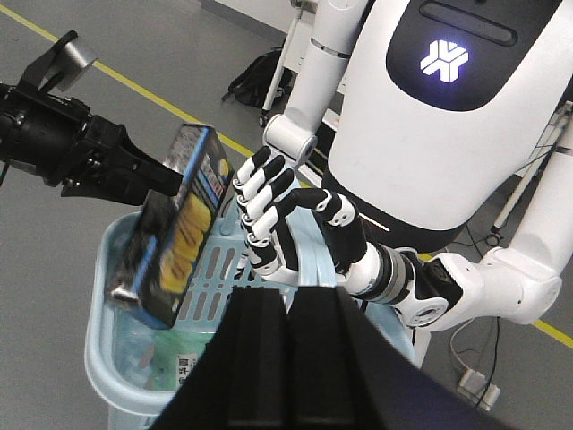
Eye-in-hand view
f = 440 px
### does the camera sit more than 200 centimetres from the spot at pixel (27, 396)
No

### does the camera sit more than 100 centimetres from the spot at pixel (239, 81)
Yes

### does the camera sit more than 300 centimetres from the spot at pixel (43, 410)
No

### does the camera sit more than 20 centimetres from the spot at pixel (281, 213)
Yes

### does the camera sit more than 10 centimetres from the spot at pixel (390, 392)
No

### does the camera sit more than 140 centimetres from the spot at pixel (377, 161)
No

